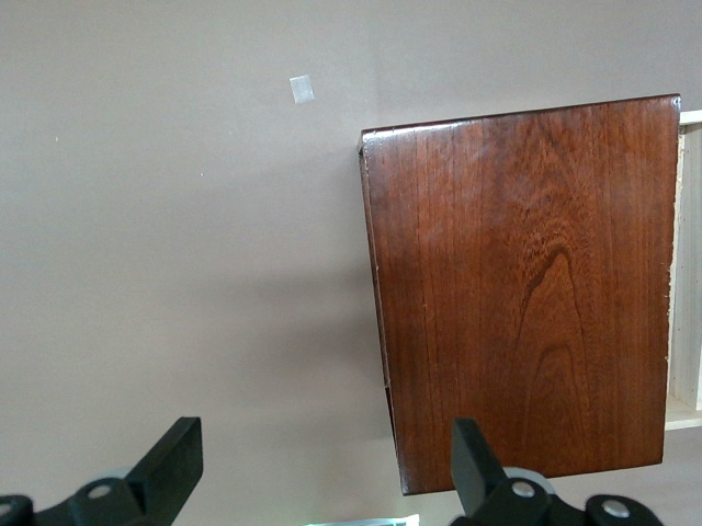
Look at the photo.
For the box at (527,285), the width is 25.6 cm.
